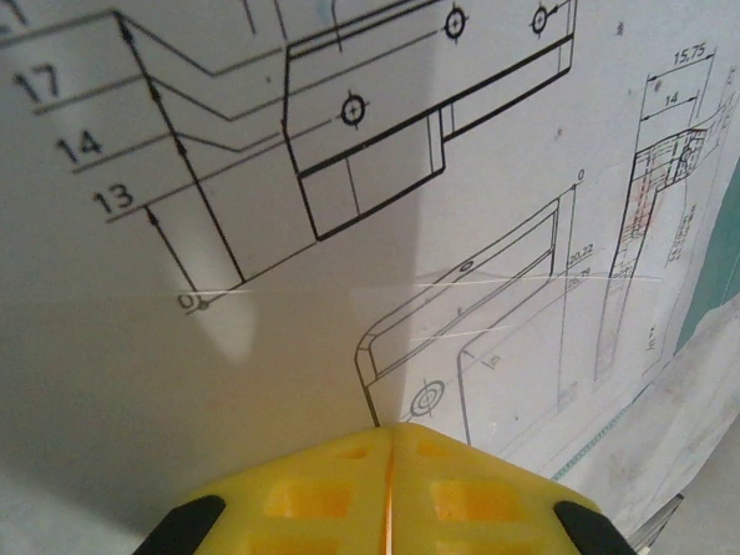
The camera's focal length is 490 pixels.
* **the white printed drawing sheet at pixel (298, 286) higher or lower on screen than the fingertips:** higher
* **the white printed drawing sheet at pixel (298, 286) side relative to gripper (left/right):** left
